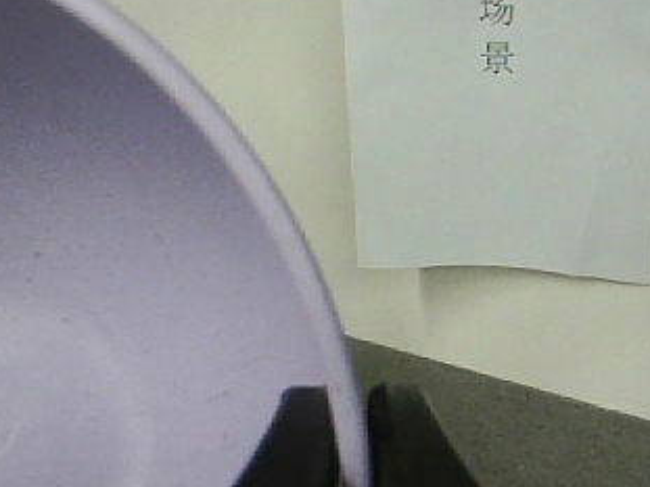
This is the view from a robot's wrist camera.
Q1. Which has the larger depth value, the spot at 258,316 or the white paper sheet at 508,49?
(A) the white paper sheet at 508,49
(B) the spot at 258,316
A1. (A) the white paper sheet at 508,49

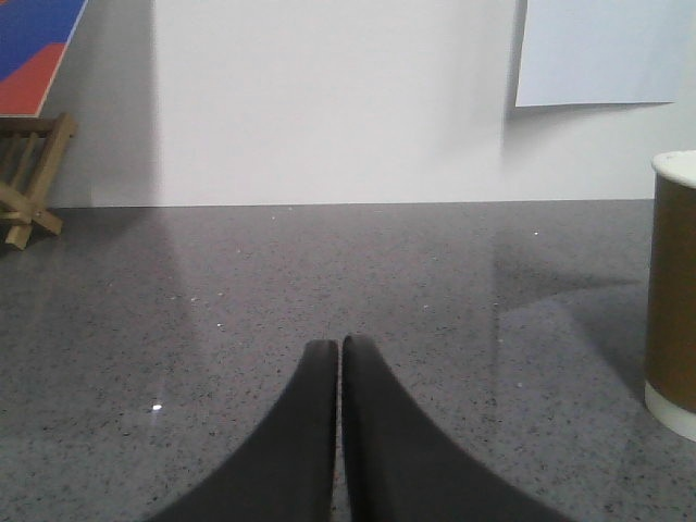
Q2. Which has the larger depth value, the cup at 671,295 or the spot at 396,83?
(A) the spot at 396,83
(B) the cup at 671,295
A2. (A) the spot at 396,83

